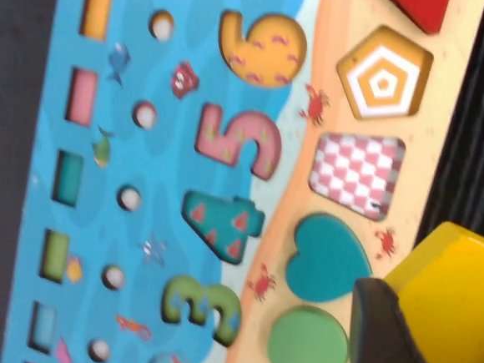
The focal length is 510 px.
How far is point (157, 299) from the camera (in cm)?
25.5
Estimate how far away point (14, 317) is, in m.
0.284
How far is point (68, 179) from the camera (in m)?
0.265
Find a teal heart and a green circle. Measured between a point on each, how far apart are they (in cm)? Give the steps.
Teal heart: pixel (328, 259), depth ≈ 21.6 cm
Green circle: pixel (307, 348), depth ≈ 22.2 cm
Gap across the image ≈ 4.0 cm
Depth gap = 22.2 - 21.6 = 0.6 cm
Total distance = √(gap across the image² + depth gap²) = √(4.0² + 0.6²) = 4.0 cm
